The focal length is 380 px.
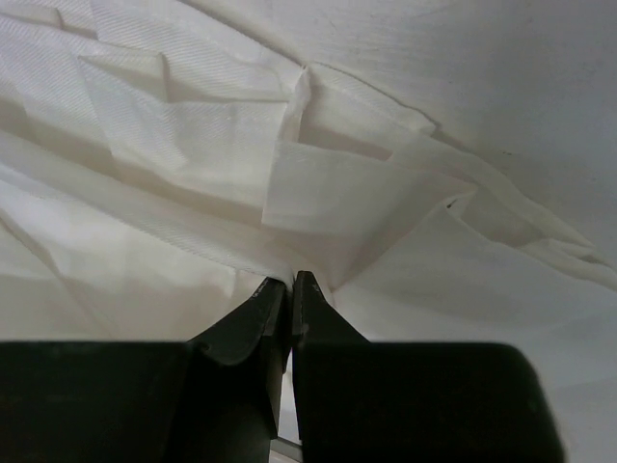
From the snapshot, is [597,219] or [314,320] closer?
[314,320]

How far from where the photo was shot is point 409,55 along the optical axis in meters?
0.11

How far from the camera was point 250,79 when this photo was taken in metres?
0.13

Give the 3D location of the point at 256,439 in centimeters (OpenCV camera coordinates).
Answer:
(-1.0, 4.1, 7.6)

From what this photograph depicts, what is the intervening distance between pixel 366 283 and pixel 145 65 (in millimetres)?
125

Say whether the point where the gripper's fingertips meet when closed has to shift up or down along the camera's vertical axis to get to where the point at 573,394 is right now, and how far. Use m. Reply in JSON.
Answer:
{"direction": "down", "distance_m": 0.054}

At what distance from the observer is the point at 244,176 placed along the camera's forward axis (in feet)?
0.51

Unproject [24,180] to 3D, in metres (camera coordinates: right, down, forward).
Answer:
(-0.158, -0.031, 0.207)

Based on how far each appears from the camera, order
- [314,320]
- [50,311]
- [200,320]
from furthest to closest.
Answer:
[50,311] → [200,320] → [314,320]

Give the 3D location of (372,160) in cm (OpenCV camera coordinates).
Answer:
(2.2, -2.6, 13.0)

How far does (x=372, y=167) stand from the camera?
13.1cm

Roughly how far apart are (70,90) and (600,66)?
19.3cm

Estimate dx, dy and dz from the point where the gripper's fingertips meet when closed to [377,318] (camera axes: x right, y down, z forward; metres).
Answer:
(0.039, 0.022, 0.029)

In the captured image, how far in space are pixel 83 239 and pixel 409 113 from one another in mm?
207

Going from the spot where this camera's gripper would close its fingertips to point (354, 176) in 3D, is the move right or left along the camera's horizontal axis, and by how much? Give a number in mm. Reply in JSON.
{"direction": "right", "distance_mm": 23}

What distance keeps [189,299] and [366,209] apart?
131 mm

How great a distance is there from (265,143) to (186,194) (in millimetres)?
54

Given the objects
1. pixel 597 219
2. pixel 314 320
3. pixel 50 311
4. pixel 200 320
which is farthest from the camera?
pixel 50 311

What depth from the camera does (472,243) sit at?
0.13 m

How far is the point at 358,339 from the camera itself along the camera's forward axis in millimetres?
81

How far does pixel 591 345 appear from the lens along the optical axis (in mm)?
144

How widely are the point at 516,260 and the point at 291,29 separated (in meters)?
0.11

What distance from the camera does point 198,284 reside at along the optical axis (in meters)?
0.21

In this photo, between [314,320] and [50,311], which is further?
[50,311]

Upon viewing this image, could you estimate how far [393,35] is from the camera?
0.352 feet

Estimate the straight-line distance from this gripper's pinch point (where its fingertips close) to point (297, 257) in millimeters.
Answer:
20

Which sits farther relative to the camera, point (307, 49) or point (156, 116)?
point (156, 116)
